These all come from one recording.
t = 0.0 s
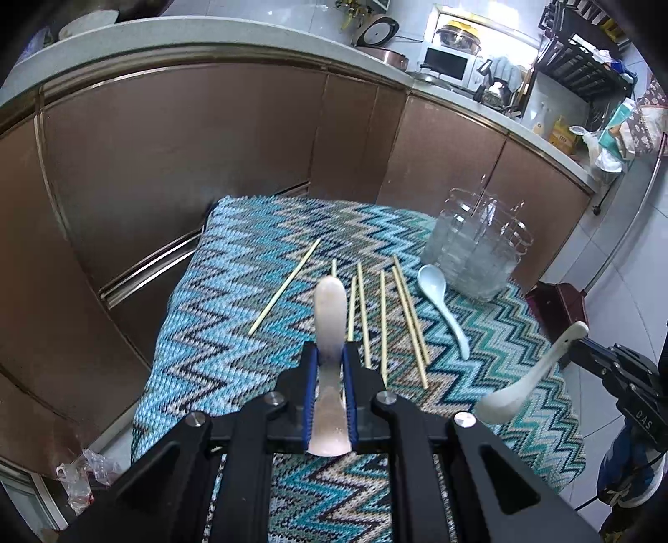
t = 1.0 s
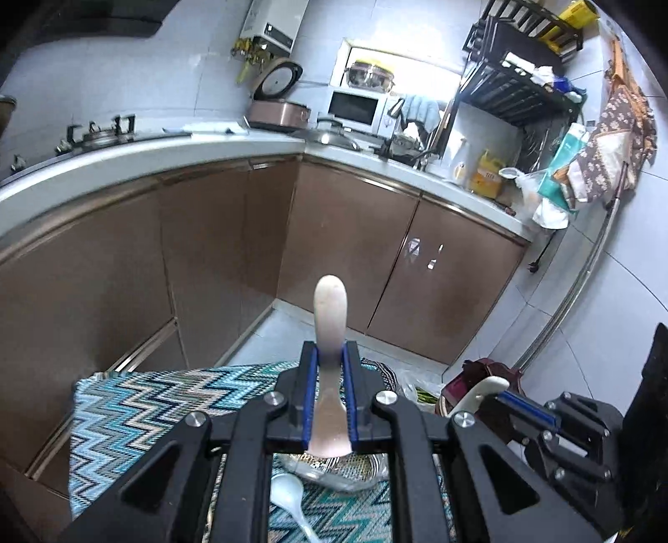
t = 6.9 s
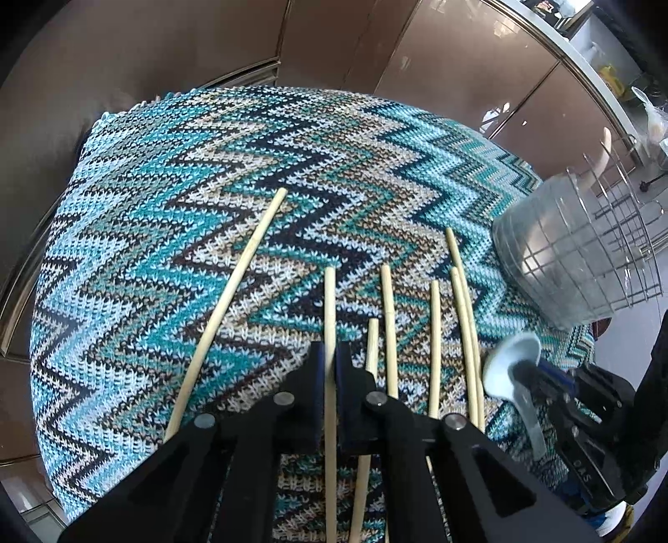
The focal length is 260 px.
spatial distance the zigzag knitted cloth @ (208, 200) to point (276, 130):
7.6 cm
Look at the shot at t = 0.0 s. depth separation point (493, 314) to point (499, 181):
46.9 cm
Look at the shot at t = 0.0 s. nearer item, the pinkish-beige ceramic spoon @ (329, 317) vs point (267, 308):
the pinkish-beige ceramic spoon @ (329, 317)
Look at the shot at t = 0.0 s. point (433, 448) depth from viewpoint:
6.8 cm
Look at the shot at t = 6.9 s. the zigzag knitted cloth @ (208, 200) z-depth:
13.3 cm
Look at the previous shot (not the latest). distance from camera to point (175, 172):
37.3 cm
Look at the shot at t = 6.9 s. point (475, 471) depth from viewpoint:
4.3 cm
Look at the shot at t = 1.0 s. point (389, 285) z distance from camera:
97.5 cm
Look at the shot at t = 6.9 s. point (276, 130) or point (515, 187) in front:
point (276, 130)
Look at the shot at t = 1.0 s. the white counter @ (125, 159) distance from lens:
25.0 cm
